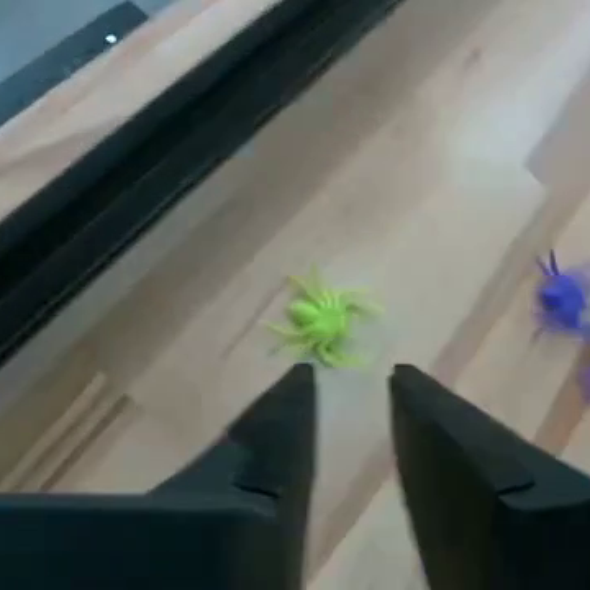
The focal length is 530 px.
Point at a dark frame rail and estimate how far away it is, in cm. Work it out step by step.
Pixel: (112, 215)
Edges: (24, 202), (93, 280)
Size in pixels = sqrt((93 - 24)**2 + (280 - 202)**2) = 104 px
Actual size ~ 2.4 cm
Depth = focal length * actual size / size in pixels = 530 * 2.4 / 104 = 12.2 cm
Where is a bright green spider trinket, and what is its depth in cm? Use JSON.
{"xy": [323, 320], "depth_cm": 15.4}
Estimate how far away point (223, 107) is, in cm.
14.4
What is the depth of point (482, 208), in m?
0.18
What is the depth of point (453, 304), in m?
0.17
